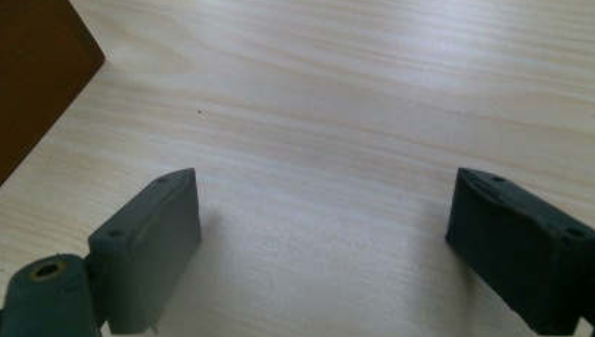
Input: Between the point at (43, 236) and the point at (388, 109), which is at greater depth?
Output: point at (388, 109)
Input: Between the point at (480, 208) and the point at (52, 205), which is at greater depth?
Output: point at (52, 205)
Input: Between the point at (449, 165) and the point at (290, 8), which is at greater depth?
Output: point at (290, 8)
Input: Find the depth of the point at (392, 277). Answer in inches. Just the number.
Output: 3.9
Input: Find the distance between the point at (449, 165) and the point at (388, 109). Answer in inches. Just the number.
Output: 1.3
